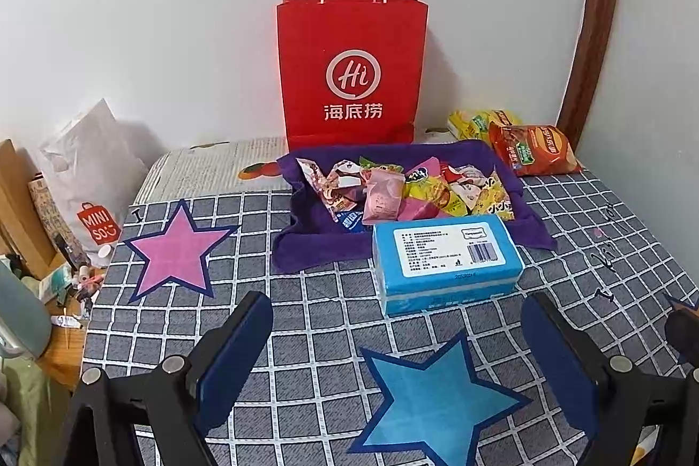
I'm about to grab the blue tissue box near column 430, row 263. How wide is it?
~9.8 cm
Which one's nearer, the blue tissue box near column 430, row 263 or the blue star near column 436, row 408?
the blue star
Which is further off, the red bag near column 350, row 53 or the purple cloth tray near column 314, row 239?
the red bag
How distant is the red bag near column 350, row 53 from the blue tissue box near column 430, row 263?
~33.1 cm
